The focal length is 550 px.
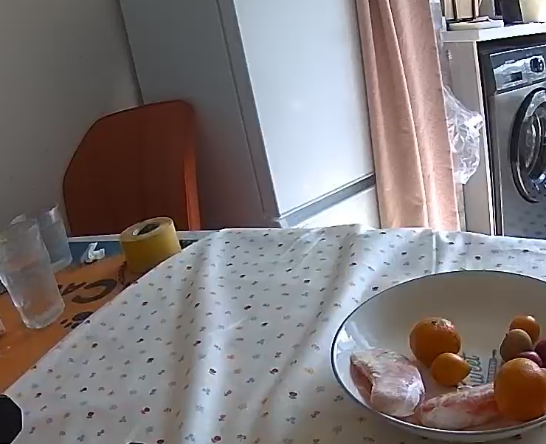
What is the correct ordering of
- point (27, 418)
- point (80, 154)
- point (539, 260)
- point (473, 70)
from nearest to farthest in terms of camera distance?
point (27, 418)
point (539, 260)
point (80, 154)
point (473, 70)

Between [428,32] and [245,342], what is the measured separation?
1.127 meters

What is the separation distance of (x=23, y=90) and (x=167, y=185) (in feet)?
1.692

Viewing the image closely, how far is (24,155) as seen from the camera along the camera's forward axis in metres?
1.396

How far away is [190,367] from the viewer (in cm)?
47.2

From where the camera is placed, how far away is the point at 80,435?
429 millimetres

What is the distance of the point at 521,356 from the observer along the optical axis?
0.356m

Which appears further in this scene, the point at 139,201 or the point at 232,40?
the point at 139,201

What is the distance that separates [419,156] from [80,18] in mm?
1015

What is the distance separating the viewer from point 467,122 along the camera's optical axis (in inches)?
61.40

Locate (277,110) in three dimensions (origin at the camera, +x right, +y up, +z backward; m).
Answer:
(0.006, 0.251, -1.222)

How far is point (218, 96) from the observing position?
1.269 m

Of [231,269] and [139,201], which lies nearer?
[231,269]

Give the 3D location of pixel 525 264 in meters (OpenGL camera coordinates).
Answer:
(0.266, -0.038, -0.538)

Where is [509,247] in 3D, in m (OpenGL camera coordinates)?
(0.264, -0.023, -0.578)

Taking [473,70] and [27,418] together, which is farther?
[473,70]

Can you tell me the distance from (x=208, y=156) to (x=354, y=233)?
30.14 inches

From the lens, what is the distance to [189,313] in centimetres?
58.3

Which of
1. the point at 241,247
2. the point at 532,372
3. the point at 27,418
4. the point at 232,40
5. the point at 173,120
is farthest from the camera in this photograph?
the point at 173,120

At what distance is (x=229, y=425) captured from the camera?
16.03 inches

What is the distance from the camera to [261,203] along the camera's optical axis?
4.195 ft

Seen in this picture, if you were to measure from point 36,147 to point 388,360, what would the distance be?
1.303 meters

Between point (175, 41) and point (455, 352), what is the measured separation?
1148 millimetres
